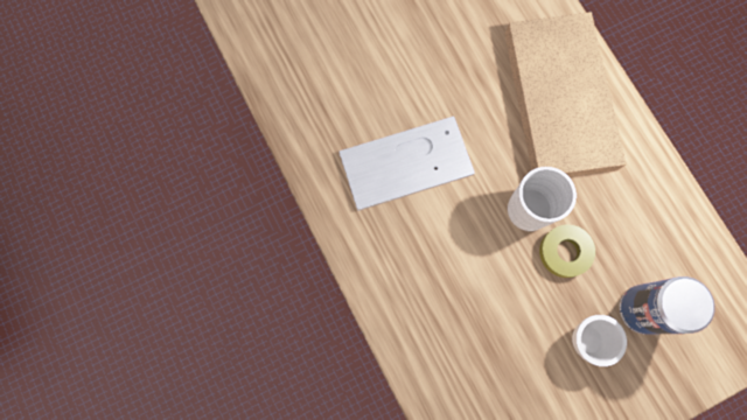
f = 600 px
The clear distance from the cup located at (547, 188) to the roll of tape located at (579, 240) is 0.9 cm.
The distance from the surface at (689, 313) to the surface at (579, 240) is 16.7 cm.
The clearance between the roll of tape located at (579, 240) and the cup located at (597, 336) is 5.7 cm.
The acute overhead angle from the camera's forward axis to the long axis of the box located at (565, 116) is 5°.
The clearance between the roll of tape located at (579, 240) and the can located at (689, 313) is 5.8 cm.
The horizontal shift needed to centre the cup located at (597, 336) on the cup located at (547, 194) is 19.2 cm.
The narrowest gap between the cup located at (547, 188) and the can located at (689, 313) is 13.3 cm.
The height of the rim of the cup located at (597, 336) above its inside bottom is 4.7 cm.
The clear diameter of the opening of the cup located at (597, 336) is 5.3 cm.
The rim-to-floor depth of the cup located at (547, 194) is 9.0 cm.
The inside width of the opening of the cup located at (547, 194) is 6.4 cm.
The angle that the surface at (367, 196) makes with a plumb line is 90°.
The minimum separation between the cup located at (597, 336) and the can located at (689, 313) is 2.3 cm.
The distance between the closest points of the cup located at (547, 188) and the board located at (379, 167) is 6.0 cm.
